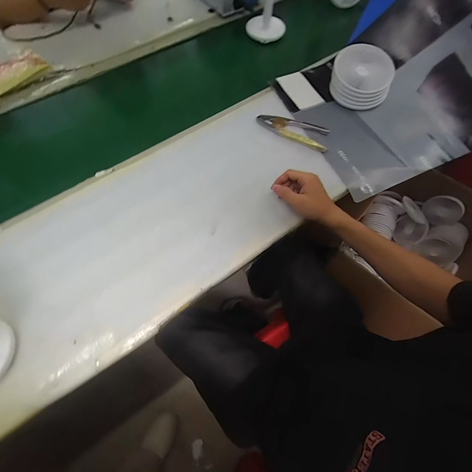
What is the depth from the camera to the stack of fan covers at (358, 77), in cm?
56.9
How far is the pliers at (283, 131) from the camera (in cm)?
55.6
